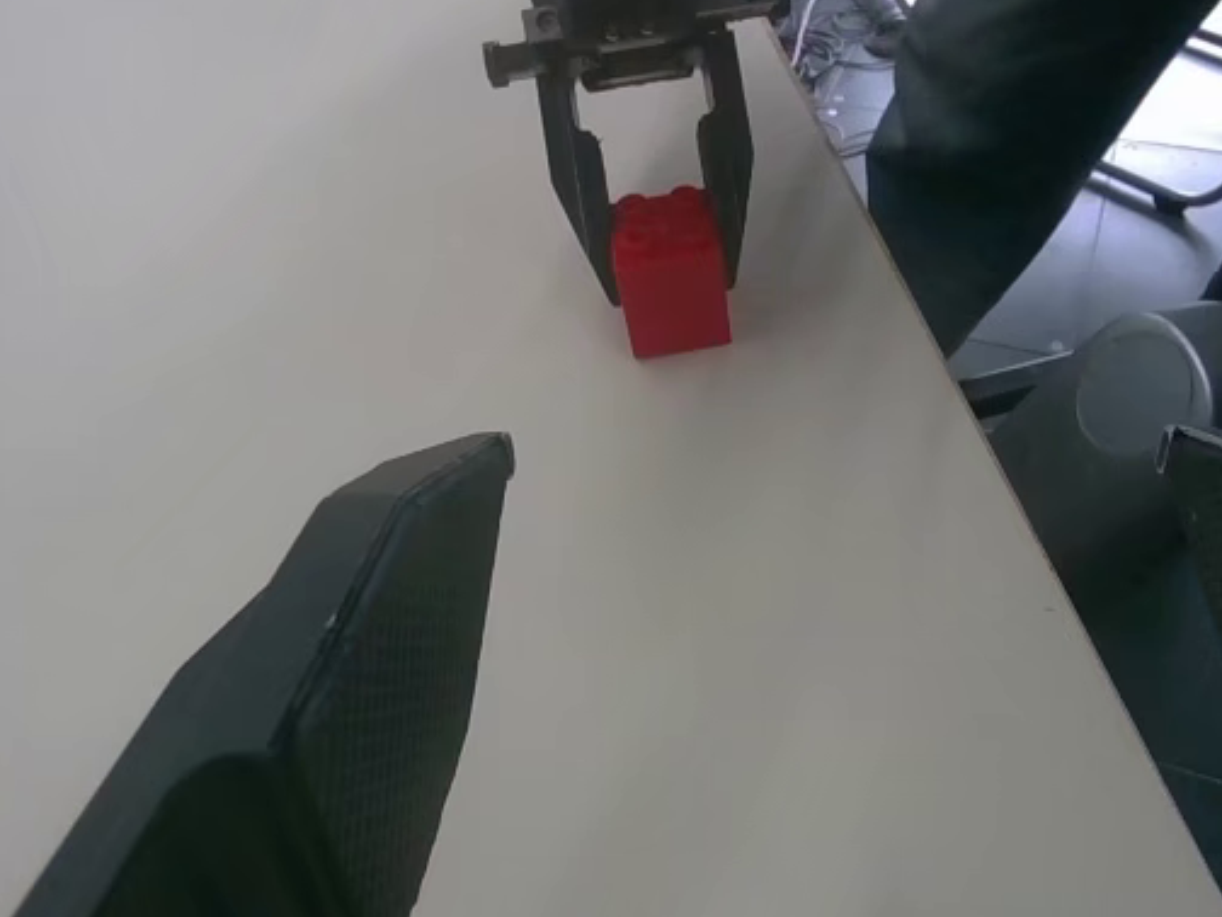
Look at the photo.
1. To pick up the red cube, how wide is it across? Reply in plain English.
Close to 3.4 cm.
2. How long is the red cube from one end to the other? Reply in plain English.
around 5.0 cm
